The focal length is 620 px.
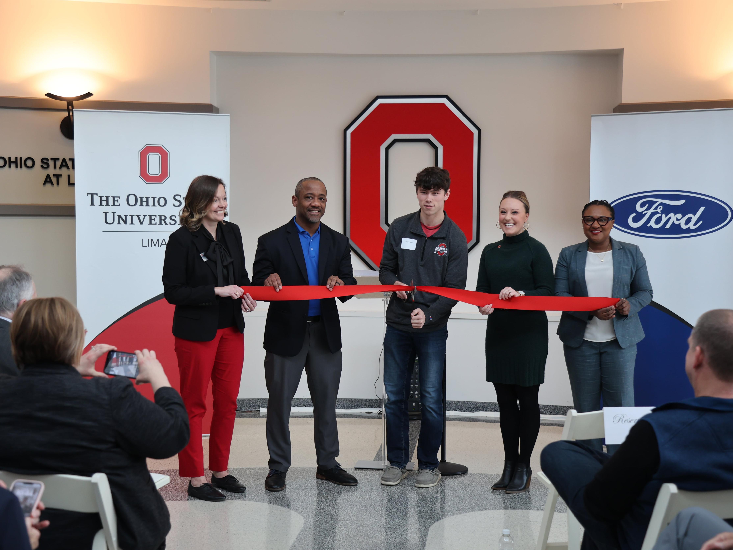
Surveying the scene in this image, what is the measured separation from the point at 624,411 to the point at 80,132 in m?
4.54

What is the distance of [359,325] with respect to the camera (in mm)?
5868

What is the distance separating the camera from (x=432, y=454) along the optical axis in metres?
3.85

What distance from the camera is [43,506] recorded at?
5.29ft

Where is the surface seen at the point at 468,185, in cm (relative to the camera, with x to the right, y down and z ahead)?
(95, -83, 578)

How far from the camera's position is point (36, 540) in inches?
59.5

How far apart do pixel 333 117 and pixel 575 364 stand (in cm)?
336

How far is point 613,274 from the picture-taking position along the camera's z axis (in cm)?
372

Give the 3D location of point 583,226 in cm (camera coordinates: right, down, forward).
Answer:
(129, -29, 367)

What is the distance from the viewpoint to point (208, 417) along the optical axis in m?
5.10

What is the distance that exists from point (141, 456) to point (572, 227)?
15.5 feet

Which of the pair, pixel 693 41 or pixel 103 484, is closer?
pixel 103 484

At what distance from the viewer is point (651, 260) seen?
191 inches

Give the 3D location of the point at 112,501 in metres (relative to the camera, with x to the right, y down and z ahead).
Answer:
(-0.72, 0.64, 1.76)

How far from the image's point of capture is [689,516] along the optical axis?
1.50 metres

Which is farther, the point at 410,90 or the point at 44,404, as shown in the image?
the point at 410,90

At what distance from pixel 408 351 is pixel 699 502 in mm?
2309

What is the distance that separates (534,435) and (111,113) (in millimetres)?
4016

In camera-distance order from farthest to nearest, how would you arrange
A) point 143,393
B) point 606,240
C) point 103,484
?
point 143,393
point 606,240
point 103,484

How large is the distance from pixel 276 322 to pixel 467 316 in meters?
2.52

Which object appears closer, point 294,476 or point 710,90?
point 294,476

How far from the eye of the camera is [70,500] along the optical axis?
5.47 ft

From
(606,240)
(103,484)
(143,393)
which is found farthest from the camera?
(143,393)
